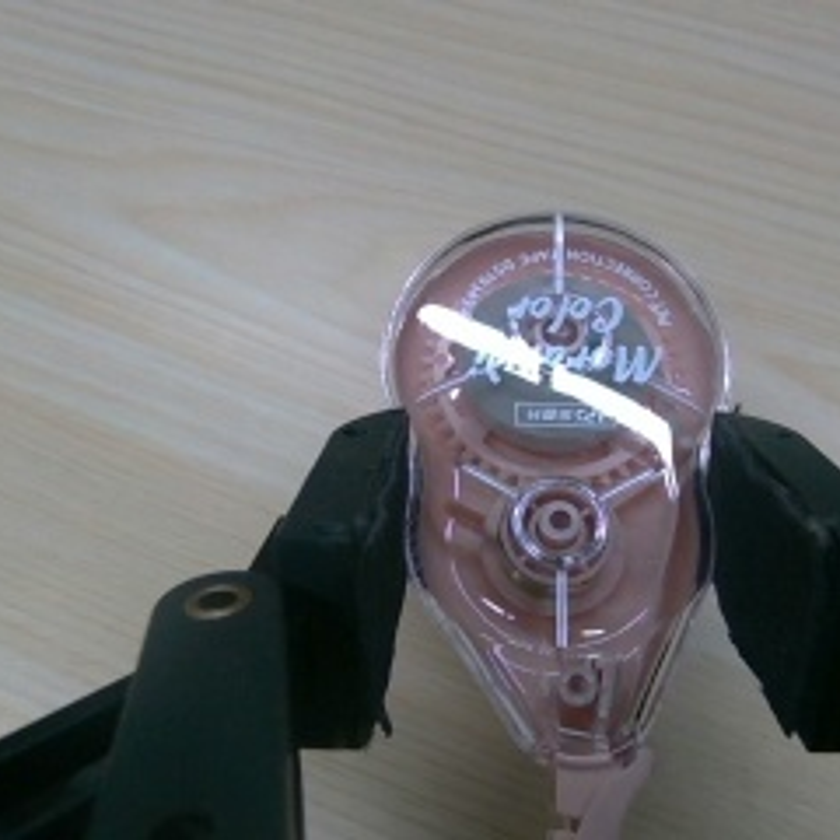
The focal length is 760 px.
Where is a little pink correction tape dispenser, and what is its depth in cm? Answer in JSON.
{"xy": [551, 337], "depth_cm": 9.1}
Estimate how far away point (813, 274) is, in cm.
18.3
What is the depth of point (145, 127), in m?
0.201
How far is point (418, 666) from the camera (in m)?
0.134
